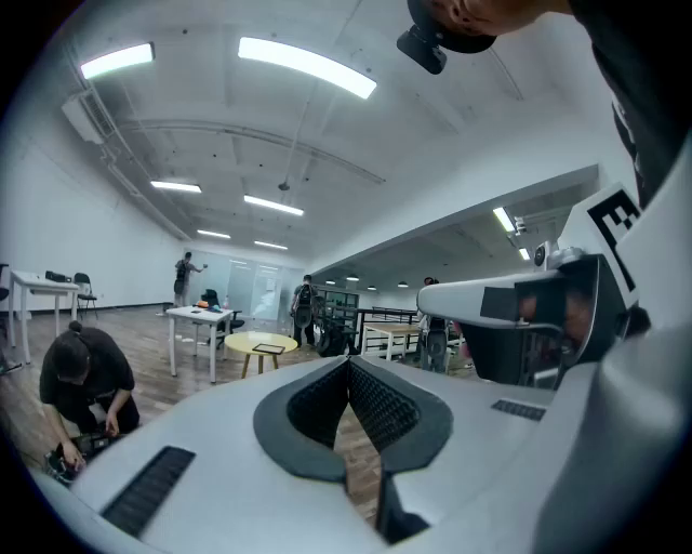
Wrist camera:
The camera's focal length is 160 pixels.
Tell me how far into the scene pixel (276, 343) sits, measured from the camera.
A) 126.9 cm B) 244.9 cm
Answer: A)
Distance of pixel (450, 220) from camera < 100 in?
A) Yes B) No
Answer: A)
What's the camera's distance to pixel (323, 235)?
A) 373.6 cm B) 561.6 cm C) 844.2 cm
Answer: B)
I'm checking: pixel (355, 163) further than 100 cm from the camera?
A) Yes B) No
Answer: A)
